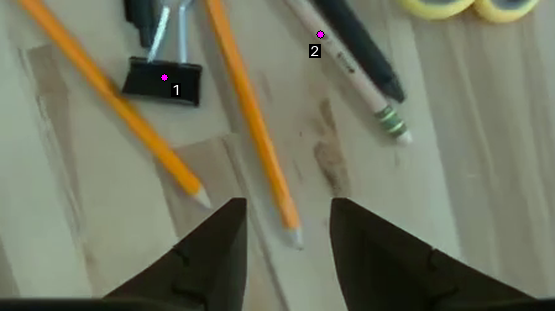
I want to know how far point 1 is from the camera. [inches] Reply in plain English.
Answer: Roughly 7.0 inches.
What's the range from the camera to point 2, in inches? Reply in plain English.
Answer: 6.9 inches or so.
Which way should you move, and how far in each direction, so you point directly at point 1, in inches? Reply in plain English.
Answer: 2.0 inches left and 0.8 inches up.
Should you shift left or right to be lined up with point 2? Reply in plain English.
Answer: Pretty sure it's right.
